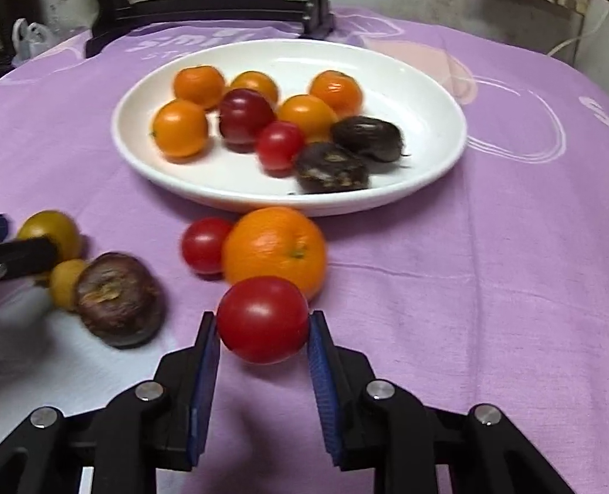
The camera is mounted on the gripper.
Please report the distance between the lens and point 439,247. Approx. 0.191 meters.
What's farther from the viewpoint: point 431,187 or point 568,128? Point 568,128.
Give me the depth of point 37,449. Approx. 0.049 meters.
the depth at point 175,161? Approx. 0.222 meters.
Is point 131,409 further away from the camera than point 565,130? (yes/no) No.
Say how far point 131,409 is from point 431,187. Approx. 0.211 meters.
How far do you reckon point 565,130 is from point 175,161? Approx. 0.349 meters.
